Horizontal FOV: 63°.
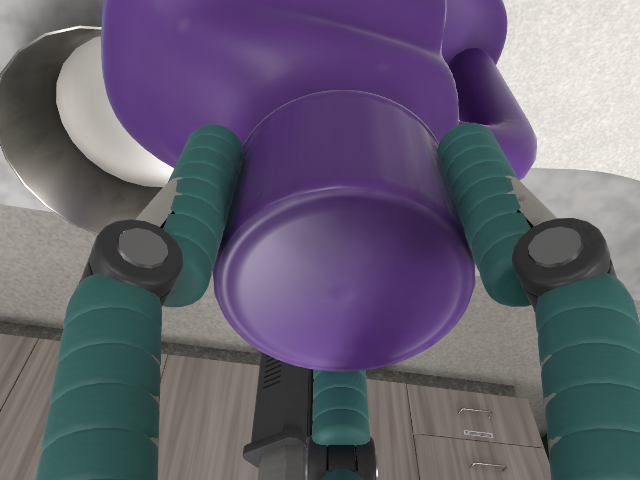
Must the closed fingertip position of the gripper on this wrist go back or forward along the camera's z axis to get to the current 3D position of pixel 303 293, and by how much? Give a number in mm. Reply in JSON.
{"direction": "back", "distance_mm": 17}

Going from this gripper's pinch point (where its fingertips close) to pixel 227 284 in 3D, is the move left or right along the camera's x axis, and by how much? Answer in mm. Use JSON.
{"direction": "left", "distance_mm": 25}

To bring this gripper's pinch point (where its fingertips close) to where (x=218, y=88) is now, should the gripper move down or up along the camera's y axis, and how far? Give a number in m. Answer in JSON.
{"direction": "up", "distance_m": 0.040}

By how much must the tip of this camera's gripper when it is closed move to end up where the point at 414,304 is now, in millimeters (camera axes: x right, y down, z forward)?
(16, 16, -15)

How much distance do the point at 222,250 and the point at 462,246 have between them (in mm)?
48

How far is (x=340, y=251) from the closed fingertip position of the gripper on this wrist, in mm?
25

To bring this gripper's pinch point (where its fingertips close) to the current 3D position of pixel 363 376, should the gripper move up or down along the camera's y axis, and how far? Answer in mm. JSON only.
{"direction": "down", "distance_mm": 37}

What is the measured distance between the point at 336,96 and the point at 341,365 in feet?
0.212

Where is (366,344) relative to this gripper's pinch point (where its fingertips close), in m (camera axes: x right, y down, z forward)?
(0.006, 0.027, -0.007)

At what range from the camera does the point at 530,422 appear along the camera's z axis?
1986 millimetres

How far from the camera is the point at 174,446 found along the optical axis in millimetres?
1654

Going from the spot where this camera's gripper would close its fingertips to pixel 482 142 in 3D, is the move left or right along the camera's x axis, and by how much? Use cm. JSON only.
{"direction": "right", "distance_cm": 3.0}

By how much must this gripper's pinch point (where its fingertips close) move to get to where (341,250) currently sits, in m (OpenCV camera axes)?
(-0.001, 0.004, -0.025)

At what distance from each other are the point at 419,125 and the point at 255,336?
63 mm

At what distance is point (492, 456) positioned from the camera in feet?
6.052

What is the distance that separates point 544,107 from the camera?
0.415m

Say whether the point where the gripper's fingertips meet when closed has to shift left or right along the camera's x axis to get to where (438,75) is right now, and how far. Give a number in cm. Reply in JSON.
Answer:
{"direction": "right", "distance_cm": 2.7}

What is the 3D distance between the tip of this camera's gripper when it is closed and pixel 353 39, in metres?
0.050

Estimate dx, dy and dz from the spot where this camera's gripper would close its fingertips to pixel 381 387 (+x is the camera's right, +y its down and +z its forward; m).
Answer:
(0.227, 0.558, 1.846)

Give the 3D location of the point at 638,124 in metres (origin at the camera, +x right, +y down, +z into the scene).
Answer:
(0.257, -0.093, 0.424)
